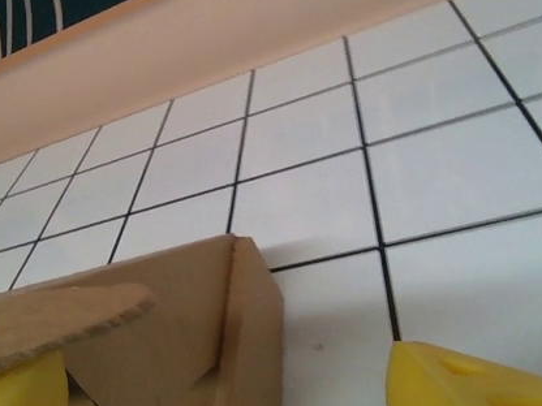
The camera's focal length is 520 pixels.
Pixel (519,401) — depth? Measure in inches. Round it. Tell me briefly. Roughly 3 in.
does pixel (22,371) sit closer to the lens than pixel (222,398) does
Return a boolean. true
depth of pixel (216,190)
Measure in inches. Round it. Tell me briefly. Pixel (216,190) sits about 16 in away.
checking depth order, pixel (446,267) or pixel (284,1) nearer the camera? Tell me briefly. Pixel (446,267) is nearer.
